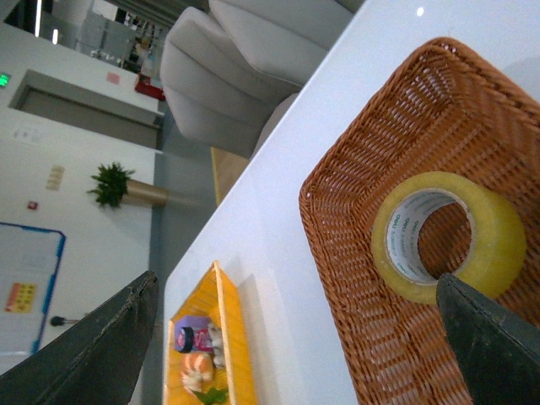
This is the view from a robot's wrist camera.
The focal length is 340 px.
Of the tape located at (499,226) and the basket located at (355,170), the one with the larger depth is the basket.
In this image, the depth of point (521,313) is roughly 26 cm.
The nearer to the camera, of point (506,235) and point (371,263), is point (506,235).
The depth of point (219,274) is 62 cm.
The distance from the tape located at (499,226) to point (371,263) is 16 cm.
